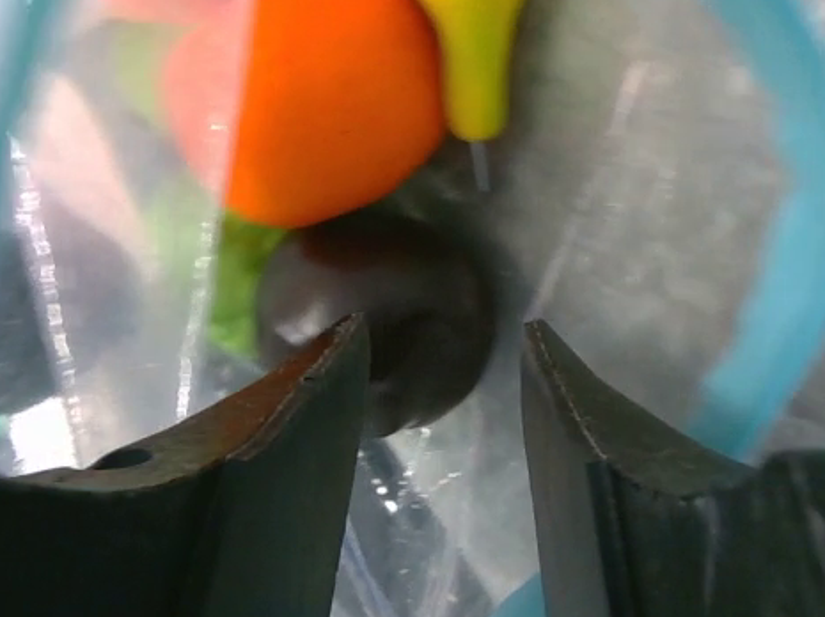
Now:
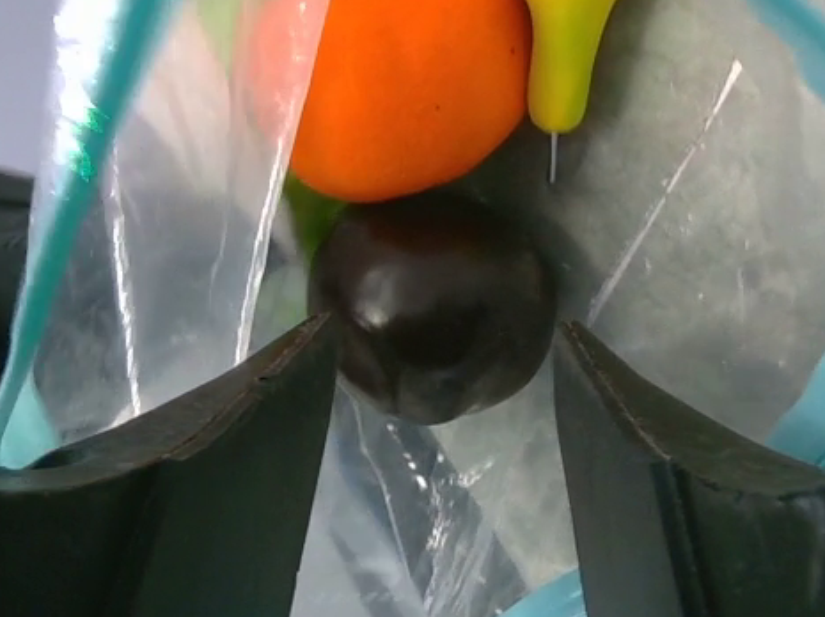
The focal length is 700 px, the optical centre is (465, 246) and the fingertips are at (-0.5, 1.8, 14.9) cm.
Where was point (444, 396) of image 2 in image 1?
[383, 410]
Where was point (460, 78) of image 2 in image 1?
[368, 105]
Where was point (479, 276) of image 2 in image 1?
[411, 285]
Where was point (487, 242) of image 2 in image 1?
[418, 252]
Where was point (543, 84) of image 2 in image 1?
[457, 95]
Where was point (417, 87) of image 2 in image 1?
[332, 112]
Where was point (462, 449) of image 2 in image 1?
[427, 467]
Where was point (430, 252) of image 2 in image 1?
[361, 266]
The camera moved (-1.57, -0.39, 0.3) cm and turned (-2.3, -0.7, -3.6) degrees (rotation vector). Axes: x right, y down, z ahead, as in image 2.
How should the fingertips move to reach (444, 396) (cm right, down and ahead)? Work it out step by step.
In image 1: (383, 410)
Lens distortion: small
Corrected for the turn = (383, 410) rotated by (2.3, 0.7, 3.6) degrees = (383, 375)
Parallax in x = 383 - 444 = -61 px
Pixels from centre = 383 - 465 = -82 px
Depth = (focal length * move right - pixels from centre * move ahead) / parallax = (700 * (-1.57) - (-82) * 0.3) / (-61) = (-1099 - (-24.6)) / (-61) = -1074.4 / (-61) = 17.6 cm
Right of the camera = (x - centre x) * depth / focal length = (444 - 465) * 17.6 / 700 = -0.5 cm
Down from the camera = (y - centre y) * depth / focal length = (396 - 246) * 17.6 / 700 = 3.8 cm
Offset = (right, down, depth) - fingertips = (-0.5, 3.8, 17.6) - (-0.5, 1.8, 14.9) = (0.0, 2.0, 2.7) cm
Between the fingers? no
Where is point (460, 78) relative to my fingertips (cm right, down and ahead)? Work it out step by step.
In image 1: (368, 105)
Lens distortion: small
Corrected for the turn = (368, 105) rotated by (2.3, 0.7, 3.6) degrees = (386, 70)
Parallax in x = 386 - 460 = -74 px
Pixels from centre = 386 - 465 = -79 px
Depth = (focal length * move right - pixels from centre * move ahead) / parallax = (700 * (-1.57) - (-79) * 0.3) / (-74) = (-1099 - (-23.7)) / (-74) = -1075.3 / (-74) = 14.5 cm
Right of the camera = (x - centre x) * depth / focal length = (460 - 465) * 14.5 / 700 = -0.1 cm
Down from the camera = (y - centre y) * depth / focal length = (78 - 246) * 14.5 / 700 = -3.5 cm
Offset = (right, down, depth) - fingertips = (-0.1, -3.5, 14.5) - (-0.5, 1.8, 14.9) = (0.4, -5.3, -0.4) cm
Between the fingers? no
